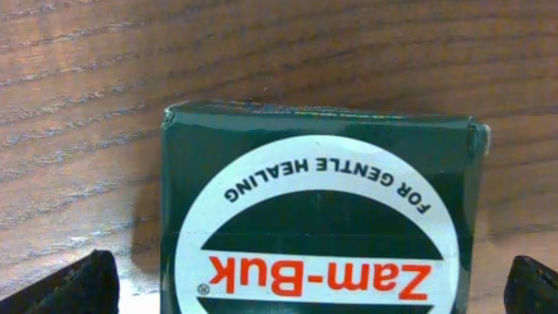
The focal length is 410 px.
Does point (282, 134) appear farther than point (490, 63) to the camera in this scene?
No

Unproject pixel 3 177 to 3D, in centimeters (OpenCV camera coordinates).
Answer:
(-6.8, 0.5, 10.7)

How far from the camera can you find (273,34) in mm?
97

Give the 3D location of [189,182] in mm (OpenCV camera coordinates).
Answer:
(-16, 5, 78)

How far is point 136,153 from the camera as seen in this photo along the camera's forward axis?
0.10m

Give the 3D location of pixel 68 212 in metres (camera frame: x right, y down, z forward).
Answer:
(-0.053, 0.014, 0.108)

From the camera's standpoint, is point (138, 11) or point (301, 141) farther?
point (138, 11)

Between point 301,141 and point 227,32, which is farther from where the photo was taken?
point 227,32

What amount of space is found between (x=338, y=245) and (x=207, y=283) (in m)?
0.03

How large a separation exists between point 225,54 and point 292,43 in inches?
0.64

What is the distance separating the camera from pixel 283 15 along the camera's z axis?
0.10 m

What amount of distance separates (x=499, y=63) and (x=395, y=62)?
2.6cm

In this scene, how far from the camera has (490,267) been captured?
0.344ft

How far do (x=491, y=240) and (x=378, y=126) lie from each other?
55 millimetres

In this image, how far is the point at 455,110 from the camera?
98mm

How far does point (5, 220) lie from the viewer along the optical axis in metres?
0.11

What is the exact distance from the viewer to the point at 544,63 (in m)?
0.10

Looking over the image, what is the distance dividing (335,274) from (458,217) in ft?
0.09

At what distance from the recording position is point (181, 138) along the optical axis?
77 mm

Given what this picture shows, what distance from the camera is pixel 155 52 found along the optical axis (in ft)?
0.33
